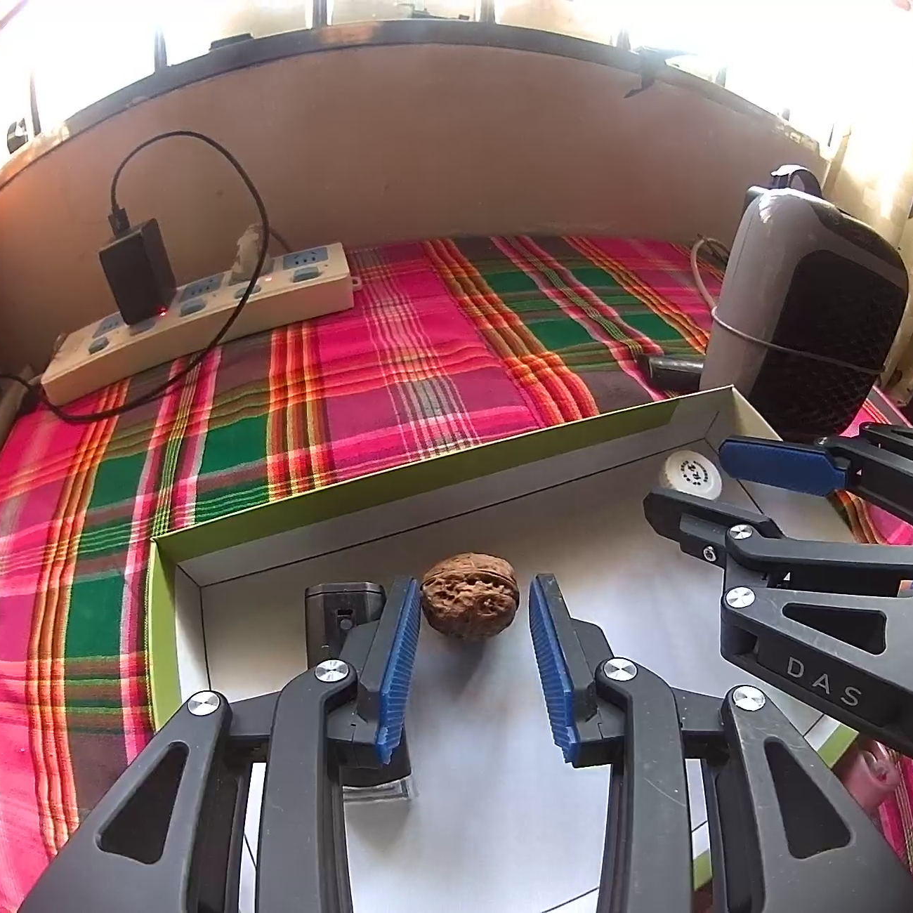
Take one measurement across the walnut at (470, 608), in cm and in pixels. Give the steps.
Physical span ≈ 2.6 cm
Opposite edges: (470, 553), (470, 639)
Span in the image = 639 - 553 = 86 px
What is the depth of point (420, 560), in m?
0.150
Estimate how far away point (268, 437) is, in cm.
18.8
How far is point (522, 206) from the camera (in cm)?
35.7
